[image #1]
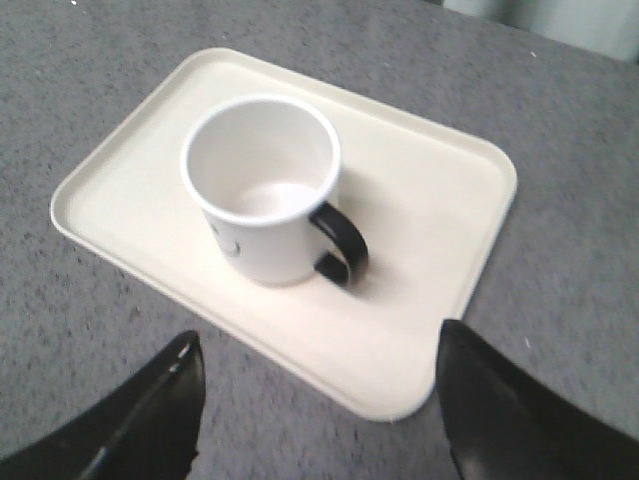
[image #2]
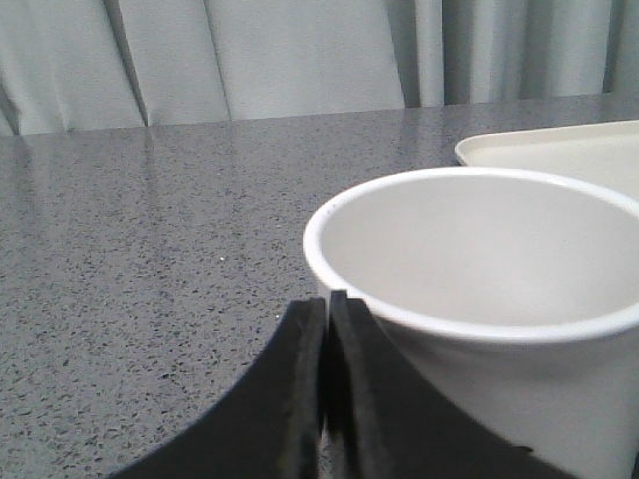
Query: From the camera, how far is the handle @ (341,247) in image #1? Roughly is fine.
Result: 28 centimetres
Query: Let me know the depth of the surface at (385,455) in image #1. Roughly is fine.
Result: 28 centimetres
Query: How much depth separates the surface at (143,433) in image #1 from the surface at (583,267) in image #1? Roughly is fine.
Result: 26 centimetres
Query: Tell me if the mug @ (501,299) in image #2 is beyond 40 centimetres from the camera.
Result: No
